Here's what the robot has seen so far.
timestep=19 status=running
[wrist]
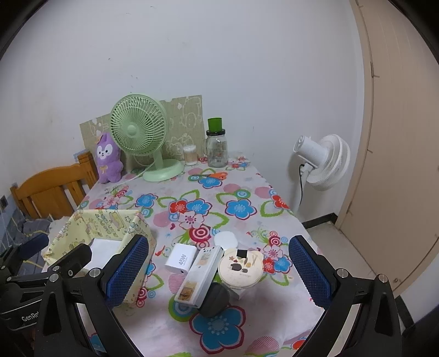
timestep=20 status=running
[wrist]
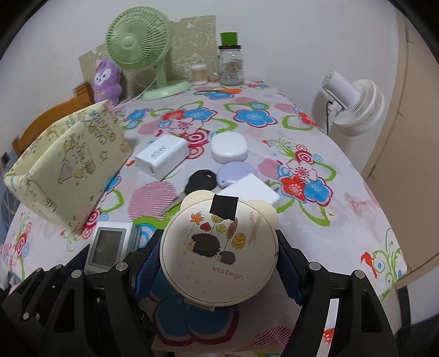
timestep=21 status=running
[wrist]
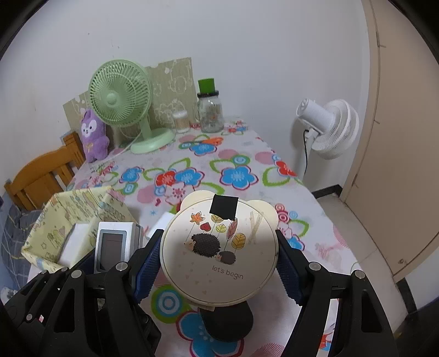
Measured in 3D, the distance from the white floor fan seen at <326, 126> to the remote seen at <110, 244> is 75.4 cm.
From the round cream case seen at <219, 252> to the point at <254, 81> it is 70.2 cm.
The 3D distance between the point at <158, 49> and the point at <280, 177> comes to 60.4 cm.
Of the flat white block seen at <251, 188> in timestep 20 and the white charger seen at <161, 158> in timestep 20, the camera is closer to the flat white block.
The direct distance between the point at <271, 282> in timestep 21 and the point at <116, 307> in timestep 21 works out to 19.4 cm.
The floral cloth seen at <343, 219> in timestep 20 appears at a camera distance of 13.6 cm.
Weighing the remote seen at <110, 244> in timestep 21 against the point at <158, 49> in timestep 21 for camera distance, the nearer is the remote seen at <110, 244> in timestep 21.
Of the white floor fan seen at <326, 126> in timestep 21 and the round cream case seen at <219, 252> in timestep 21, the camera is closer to the round cream case.
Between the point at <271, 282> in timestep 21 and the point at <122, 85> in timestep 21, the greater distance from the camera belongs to the point at <122, 85> in timestep 21.
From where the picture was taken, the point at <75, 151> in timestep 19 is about 61.1 cm away.
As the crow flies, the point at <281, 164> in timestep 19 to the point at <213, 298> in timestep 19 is 79.4 cm.
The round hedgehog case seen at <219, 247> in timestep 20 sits 9.6 cm from the camera.
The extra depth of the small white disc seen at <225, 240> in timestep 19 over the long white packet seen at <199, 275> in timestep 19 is 7.9 cm.
